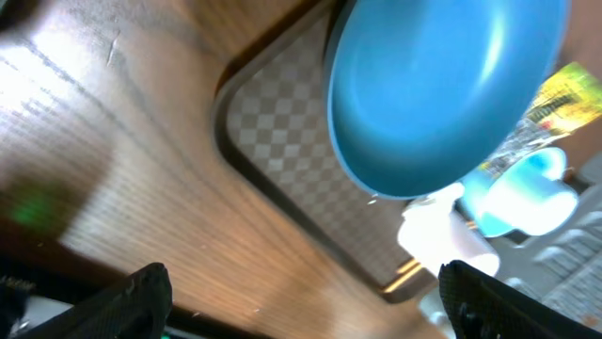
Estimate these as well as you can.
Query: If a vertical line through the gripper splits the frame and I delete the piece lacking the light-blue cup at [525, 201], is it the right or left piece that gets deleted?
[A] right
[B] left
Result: B
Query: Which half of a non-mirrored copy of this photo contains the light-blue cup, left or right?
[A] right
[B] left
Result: A
